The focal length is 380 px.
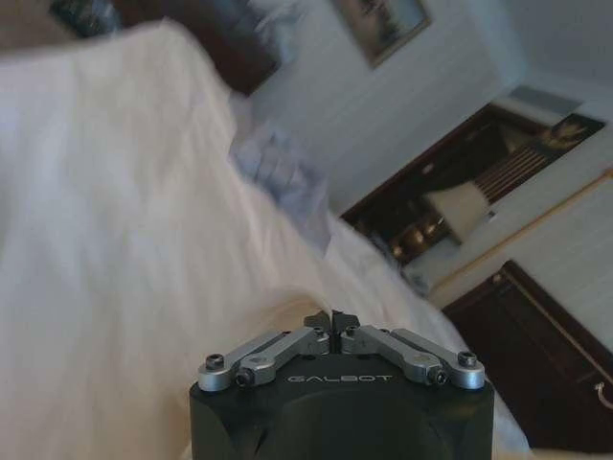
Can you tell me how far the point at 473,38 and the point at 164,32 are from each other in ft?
10.110

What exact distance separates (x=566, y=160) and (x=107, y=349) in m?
3.045

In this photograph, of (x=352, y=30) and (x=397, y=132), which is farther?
(x=397, y=132)

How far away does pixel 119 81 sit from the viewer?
0.601 metres

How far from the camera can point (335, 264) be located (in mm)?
1129

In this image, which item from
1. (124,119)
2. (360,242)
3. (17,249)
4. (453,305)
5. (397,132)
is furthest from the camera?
(397,132)

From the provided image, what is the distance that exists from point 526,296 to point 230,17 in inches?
99.41

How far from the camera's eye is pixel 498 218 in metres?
2.624

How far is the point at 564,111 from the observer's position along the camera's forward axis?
2877 mm

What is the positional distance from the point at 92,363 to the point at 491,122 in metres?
3.933

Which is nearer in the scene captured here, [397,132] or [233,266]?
[233,266]

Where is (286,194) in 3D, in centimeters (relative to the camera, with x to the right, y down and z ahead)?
(-5.8, -10.6, 97.7)

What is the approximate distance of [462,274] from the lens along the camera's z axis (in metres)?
2.508

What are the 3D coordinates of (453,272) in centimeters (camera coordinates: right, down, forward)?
(98.1, 25.5, 256.6)

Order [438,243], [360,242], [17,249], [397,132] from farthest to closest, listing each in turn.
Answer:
[397,132] > [438,243] > [360,242] > [17,249]

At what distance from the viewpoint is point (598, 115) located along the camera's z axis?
2.624 metres

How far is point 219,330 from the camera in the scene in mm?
418

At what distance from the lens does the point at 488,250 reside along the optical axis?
8.221 feet

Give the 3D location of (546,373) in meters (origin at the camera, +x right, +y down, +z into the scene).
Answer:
(1.128, 0.657, 1.783)

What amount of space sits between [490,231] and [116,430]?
2.720m

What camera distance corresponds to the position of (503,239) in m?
2.486

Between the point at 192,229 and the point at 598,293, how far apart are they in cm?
217.0
